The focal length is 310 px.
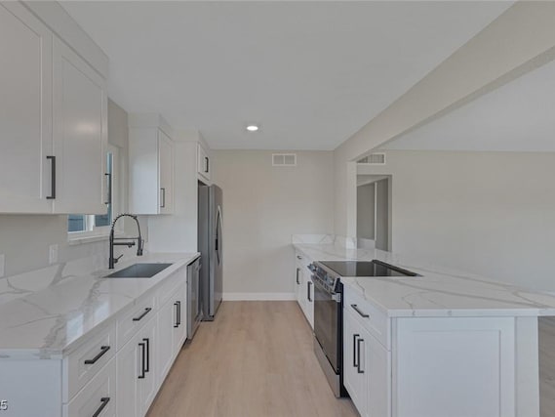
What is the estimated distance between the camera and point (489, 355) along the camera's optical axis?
1.59m

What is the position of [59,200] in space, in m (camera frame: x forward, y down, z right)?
(1.47, -0.04, -1.09)

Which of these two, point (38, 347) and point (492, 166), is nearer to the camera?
point (38, 347)

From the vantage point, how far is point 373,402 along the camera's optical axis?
1.79m

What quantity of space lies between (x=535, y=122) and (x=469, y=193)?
1.68m

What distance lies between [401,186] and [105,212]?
4460 millimetres

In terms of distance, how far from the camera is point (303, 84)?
246cm

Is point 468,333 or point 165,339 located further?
point 165,339

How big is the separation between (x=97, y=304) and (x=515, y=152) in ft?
20.7

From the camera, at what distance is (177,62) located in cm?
205

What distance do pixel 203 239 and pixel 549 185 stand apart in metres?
5.78

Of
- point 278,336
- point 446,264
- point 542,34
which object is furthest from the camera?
point 446,264

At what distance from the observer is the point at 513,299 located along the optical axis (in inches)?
67.2

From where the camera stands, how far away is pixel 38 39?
4.42 ft

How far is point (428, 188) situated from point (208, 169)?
3.58 meters

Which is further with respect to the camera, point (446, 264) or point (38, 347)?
point (446, 264)

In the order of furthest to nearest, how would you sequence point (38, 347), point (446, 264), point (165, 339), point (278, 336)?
point (446, 264) → point (278, 336) → point (165, 339) → point (38, 347)

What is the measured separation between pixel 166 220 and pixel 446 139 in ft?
13.0

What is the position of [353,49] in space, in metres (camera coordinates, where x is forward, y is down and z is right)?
(1.95, -1.00, 0.48)

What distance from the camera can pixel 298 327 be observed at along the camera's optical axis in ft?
12.5

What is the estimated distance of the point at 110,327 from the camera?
143cm

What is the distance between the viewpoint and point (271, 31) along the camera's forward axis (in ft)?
5.68

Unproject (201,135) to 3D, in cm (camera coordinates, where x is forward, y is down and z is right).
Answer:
(400, -97, -101)
